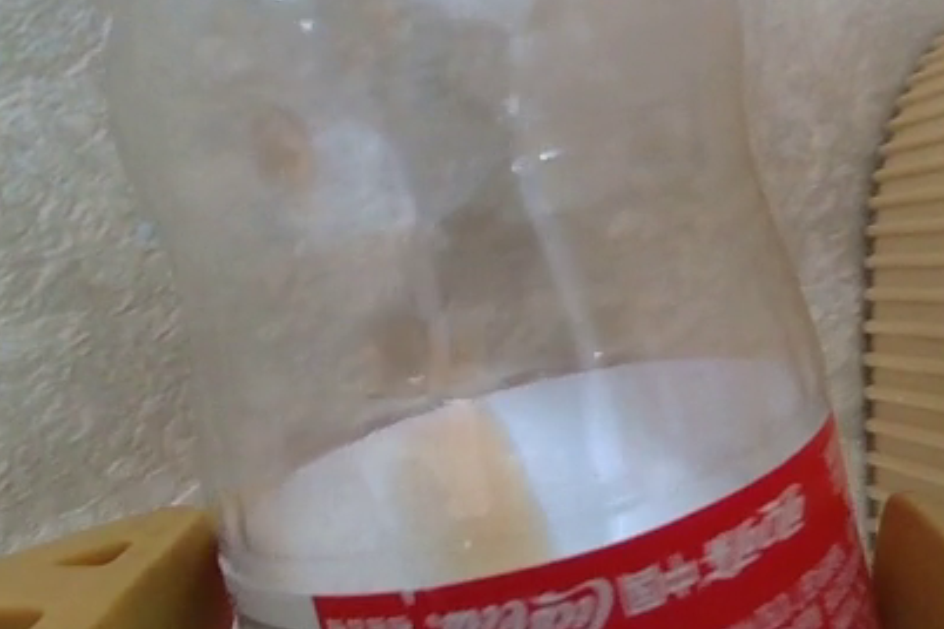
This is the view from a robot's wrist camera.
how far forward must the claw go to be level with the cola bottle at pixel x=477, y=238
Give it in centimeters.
3.1
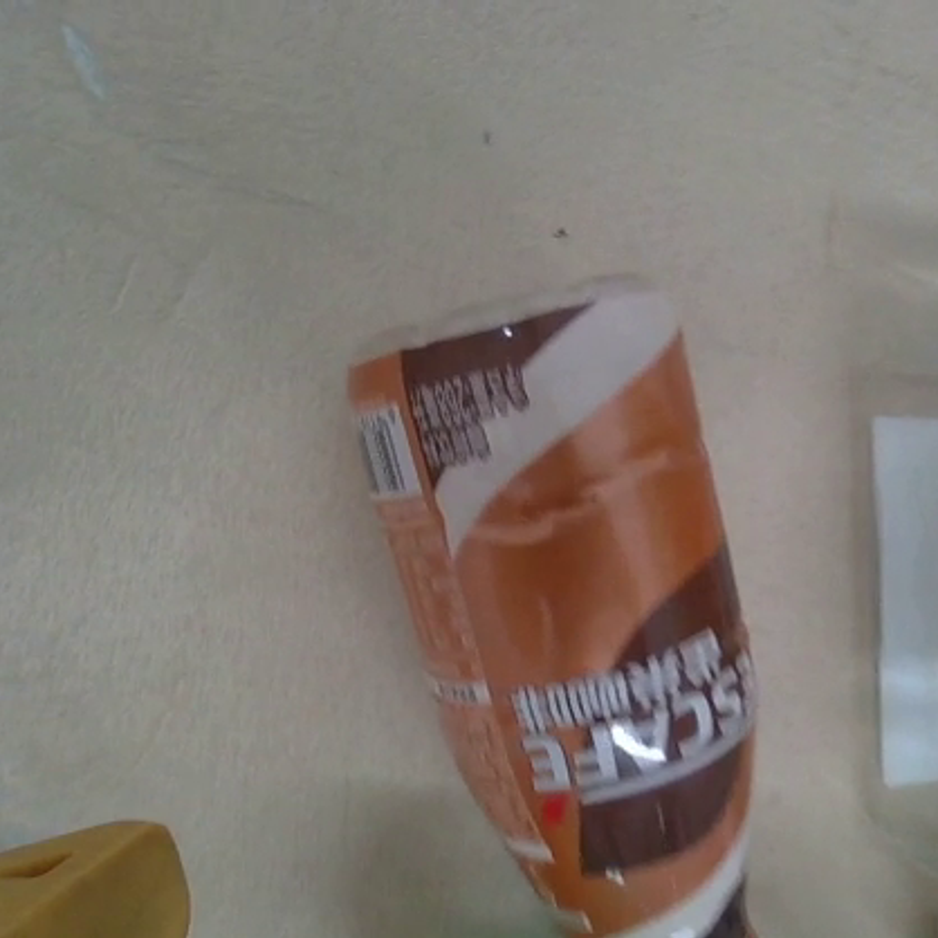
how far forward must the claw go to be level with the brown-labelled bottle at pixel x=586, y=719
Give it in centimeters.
3.8
